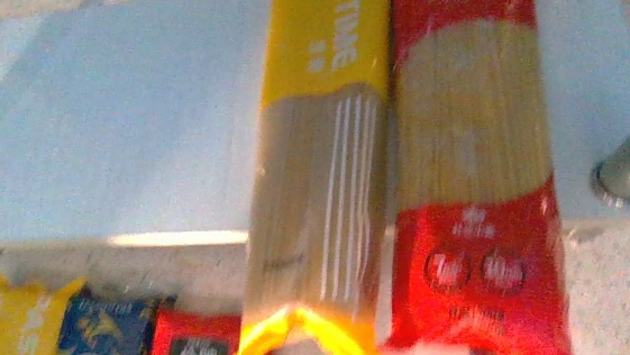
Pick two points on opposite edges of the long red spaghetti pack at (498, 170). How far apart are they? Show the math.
Physical size ≈ 7.6 cm
Endpoints: (399, 170), (553, 170)
Size in the image = 553 − 399 = 154 px
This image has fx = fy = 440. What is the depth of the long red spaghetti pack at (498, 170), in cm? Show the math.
Distance from the camera = focal length × physical size ÷ size in the image = 440 × 7.6 ÷ 154 = 21.7 cm
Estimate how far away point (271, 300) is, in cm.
21.4
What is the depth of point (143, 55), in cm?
32.2
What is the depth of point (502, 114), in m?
0.223
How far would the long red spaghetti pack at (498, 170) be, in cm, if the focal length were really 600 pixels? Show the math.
Distance from the camera = focal length × physical size ÷ size in the image = 600 × 7.6 ÷ 154 = 29.6 cm
